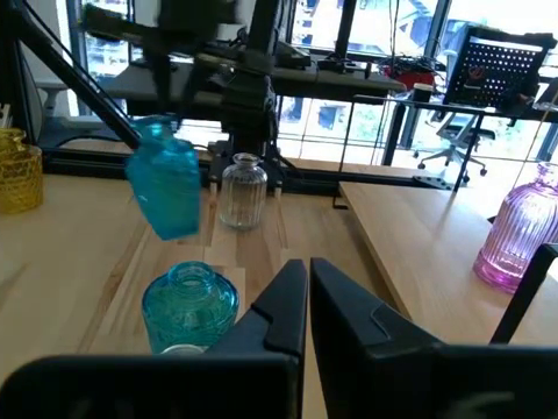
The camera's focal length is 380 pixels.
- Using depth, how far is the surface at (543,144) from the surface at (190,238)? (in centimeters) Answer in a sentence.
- The straight-line distance between the surface at (543,144) and the surface at (190,238) is 403.9 cm.
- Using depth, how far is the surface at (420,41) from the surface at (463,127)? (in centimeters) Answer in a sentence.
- The straight-line distance between the surface at (420,41) and the surface at (463,127) is 85.6 cm.
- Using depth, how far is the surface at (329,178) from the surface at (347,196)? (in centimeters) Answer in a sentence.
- The straight-line distance between the surface at (329,178) and the surface at (347,196) is 13.1 cm.
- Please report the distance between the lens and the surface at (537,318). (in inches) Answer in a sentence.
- From where the picture was taken, the surface at (537,318) is about 14.1 in away.
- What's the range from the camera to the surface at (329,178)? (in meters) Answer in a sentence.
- The estimated depth of the surface at (329,178) from the camera is 0.694 m.
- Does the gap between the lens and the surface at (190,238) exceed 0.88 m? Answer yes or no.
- No.
